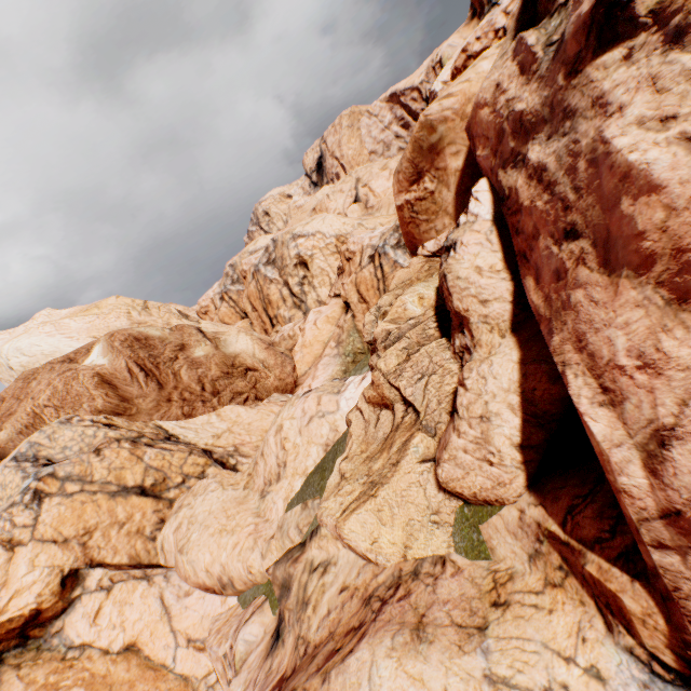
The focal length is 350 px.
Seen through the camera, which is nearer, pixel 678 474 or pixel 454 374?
pixel 678 474

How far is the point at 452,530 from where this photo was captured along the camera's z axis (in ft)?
19.2

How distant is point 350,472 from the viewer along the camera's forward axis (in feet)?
27.4

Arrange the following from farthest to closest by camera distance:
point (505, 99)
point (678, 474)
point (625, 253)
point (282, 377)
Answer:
point (282, 377), point (505, 99), point (625, 253), point (678, 474)

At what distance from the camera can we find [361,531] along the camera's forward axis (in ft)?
23.0

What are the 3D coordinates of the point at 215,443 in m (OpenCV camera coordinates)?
(-7.72, 5.80, 20.50)

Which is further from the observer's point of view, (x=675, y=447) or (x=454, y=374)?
(x=454, y=374)

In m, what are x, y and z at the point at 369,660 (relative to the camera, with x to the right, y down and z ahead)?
(0.31, 3.96, 4.35)

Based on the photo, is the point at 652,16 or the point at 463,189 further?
the point at 463,189

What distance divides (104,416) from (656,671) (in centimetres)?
2182

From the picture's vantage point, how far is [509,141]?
5.37 m

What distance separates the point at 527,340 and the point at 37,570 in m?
16.9

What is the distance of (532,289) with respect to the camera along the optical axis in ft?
15.3

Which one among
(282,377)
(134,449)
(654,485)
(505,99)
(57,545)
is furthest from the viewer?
(282,377)

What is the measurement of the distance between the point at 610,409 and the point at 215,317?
67154 mm

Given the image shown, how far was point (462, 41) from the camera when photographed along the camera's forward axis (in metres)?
65.0

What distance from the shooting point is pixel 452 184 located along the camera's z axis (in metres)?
7.79

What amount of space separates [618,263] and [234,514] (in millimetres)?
12964

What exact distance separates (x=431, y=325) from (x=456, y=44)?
273 ft

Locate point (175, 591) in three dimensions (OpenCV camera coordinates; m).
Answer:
(-5.97, 8.62, 12.12)

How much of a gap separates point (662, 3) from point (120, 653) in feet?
60.4

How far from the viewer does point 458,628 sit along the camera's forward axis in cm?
441

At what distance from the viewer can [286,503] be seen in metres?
11.6
